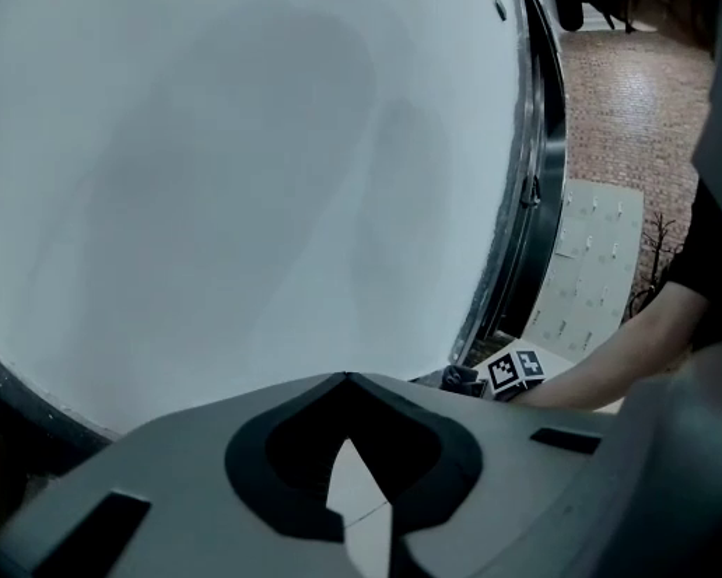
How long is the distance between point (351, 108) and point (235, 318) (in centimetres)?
26.3

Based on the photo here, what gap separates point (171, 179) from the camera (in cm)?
12.1

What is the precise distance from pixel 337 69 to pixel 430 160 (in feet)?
0.62

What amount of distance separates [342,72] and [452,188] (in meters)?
0.26

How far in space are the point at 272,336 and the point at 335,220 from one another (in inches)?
6.04

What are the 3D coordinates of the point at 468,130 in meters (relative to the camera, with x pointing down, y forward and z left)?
(-0.294, 0.313, -0.211)

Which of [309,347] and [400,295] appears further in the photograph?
[400,295]

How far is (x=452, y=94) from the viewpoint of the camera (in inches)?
10.22

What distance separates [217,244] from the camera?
16.6cm

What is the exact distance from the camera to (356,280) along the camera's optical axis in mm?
281

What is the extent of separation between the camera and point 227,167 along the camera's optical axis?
0.14m

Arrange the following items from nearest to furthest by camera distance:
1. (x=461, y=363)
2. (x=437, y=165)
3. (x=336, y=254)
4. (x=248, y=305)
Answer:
(x=248, y=305), (x=336, y=254), (x=437, y=165), (x=461, y=363)

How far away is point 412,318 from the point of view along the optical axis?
39.7cm

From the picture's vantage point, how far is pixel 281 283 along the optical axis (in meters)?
0.22

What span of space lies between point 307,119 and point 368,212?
128 mm

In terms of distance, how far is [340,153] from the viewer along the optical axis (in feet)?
0.66

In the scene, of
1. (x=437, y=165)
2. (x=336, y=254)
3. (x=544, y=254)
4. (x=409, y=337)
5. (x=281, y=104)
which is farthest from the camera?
(x=544, y=254)

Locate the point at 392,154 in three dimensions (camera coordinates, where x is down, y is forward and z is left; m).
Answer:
(-0.172, 0.238, -0.043)

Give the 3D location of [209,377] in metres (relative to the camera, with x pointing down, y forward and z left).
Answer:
(0.104, 0.201, 0.167)

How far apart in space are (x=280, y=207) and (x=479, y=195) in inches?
16.54

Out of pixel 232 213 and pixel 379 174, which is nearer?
pixel 232 213

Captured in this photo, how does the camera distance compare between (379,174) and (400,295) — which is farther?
(400,295)

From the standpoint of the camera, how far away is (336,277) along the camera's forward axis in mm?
260
